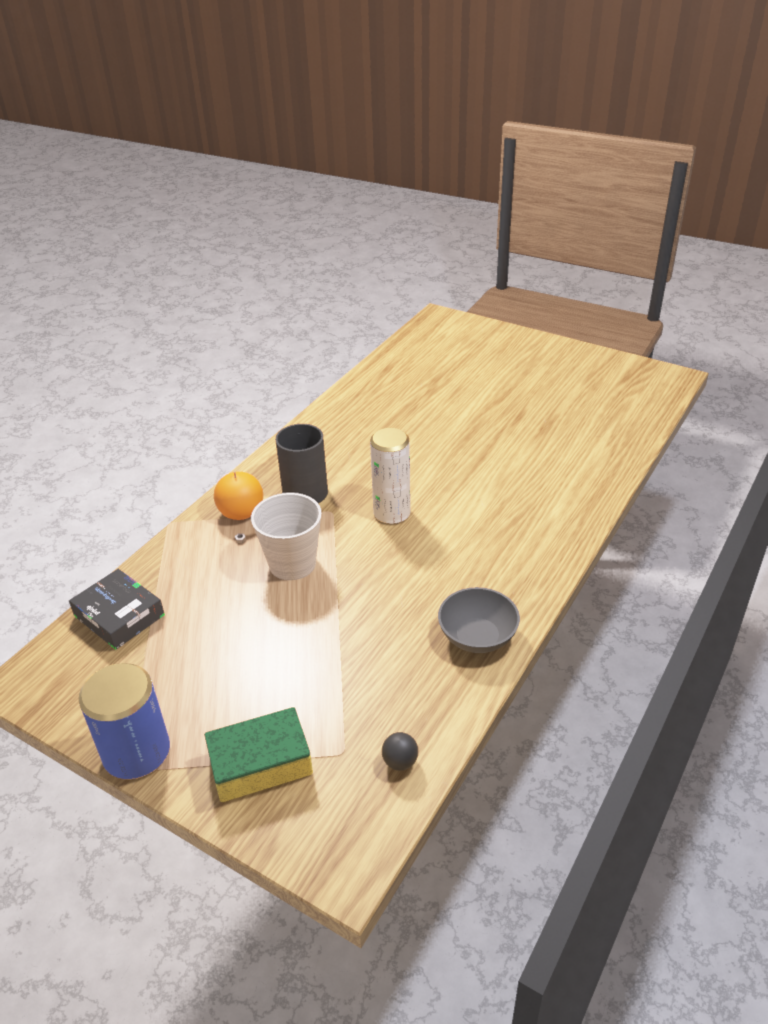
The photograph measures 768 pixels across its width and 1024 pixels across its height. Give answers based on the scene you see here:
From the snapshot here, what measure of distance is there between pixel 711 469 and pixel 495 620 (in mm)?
1495

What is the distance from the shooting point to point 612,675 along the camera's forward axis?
6.139ft

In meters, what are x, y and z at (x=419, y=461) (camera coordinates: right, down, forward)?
(0.055, -0.078, 1.382)

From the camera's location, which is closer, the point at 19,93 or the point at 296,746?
the point at 296,746

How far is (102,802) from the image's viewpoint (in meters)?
1.677

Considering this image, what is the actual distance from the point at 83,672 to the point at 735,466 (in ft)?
6.169

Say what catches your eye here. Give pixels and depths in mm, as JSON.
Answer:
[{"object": "bowl", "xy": [478, 619], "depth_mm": 1121}, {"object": "mug", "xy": [302, 464], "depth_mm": 1255}]

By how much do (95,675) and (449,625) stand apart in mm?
418

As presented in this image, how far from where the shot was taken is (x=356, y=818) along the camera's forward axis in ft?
3.018

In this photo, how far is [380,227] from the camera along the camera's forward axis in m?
3.687

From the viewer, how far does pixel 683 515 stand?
2.253m

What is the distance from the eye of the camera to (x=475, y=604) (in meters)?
1.125

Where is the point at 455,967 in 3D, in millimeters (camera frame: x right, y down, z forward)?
(114, 726, 1430)

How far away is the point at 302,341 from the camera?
2983mm

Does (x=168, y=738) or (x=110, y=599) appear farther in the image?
(x=110, y=599)

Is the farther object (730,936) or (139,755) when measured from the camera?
(730,936)

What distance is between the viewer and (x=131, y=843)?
1611mm

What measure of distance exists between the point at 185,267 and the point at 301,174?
3.421 ft
